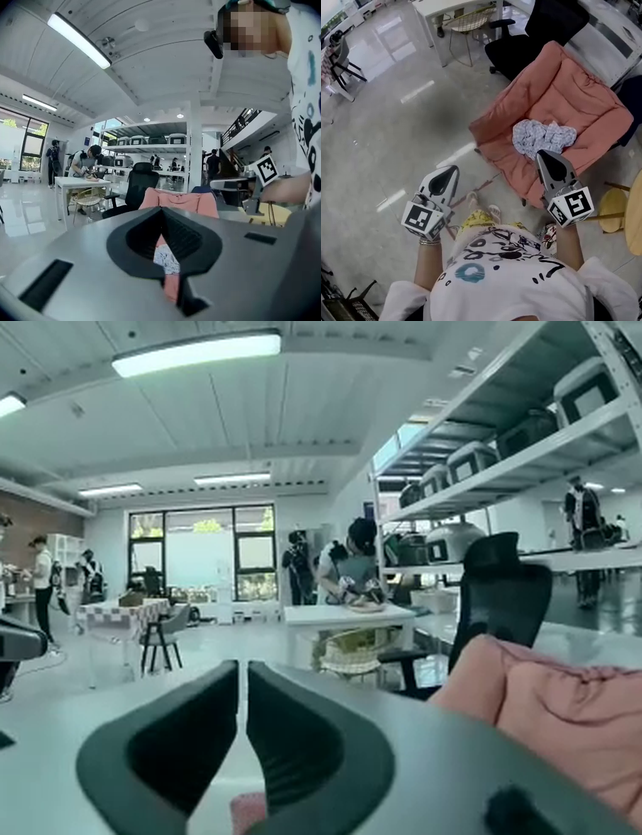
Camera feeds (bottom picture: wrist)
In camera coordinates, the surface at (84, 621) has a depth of 1.65 meters.
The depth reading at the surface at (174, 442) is 2.77 meters.
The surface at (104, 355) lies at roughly 1.09 meters from the camera.
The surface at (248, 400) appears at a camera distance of 2.27 meters.
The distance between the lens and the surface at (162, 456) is 2.98 meters.
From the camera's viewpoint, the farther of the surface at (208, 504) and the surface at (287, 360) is the surface at (208, 504).
